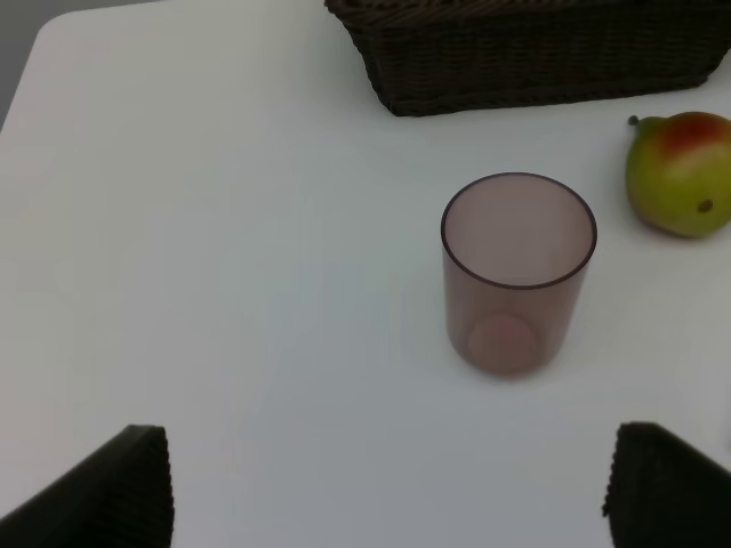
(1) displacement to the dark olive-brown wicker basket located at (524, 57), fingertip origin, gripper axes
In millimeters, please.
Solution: right 89 mm / up 34 mm / forward 326 mm
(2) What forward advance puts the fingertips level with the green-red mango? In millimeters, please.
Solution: 245 mm
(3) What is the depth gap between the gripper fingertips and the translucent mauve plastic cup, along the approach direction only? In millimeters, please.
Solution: 211 mm
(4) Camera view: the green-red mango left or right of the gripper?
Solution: right
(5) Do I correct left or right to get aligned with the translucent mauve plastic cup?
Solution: right
